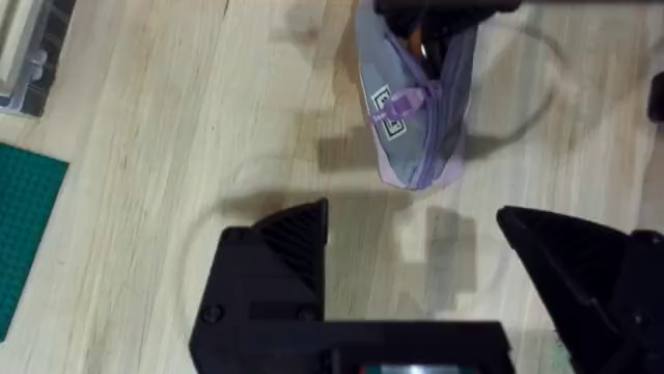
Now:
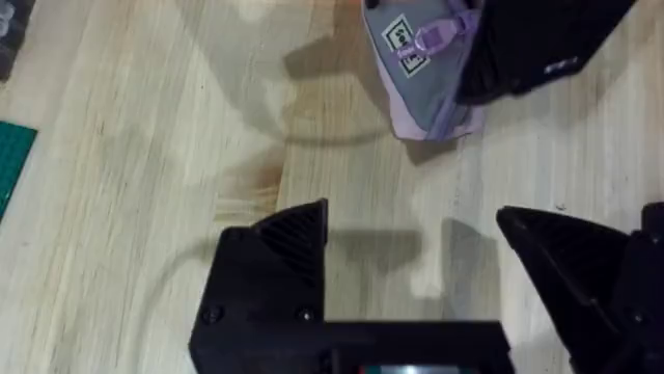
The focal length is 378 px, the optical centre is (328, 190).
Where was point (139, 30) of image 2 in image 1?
[157, 72]
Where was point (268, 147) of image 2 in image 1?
[271, 183]
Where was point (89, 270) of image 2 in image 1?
[115, 287]
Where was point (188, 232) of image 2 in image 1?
[199, 257]
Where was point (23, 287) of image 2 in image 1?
[60, 299]
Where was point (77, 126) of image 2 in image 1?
[103, 159]
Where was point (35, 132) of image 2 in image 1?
[67, 164]
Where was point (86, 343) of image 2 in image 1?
[114, 348]
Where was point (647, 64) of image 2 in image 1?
[619, 119]
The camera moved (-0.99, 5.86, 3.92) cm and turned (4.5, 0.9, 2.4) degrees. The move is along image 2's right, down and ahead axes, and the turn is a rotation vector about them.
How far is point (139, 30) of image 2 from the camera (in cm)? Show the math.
Same point in image 1: (157, 72)
Lens distortion: small
Without the rotation = (157, 72) rotated by (-4.5, -0.9, -2.4) degrees = (149, 110)
Disparity in y = 110 − 30 = 80 px
Pixels from centre = 110 − 190 = -80 px
Depth = (focal length × move down − pixels from centre × move ahead) ÷ disparity = (378 × 5.86 − (-80) × 3.92) ÷ 80 = (2215.08 − (-313.6)) ÷ 80 = 2528.68 ÷ 80 = 31.6 cm
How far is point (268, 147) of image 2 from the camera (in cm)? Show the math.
Same point in image 1: (271, 183)
Lens distortion: small
Without the rotation = (271, 183) rotated by (-4.5, -0.9, -2.4) degrees = (265, 215)
Disparity in y = 215 − 147 = 68 px
Pixels from centre = 215 − 190 = 25 px
Depth = (focal length × move down − pixels from centre × move ahead) ÷ disparity = (378 × 5.86 − 25 × 3.92) ÷ 68 = (2215.08 − 98) ÷ 68 = 2117.08 ÷ 68 = 31.1 cm
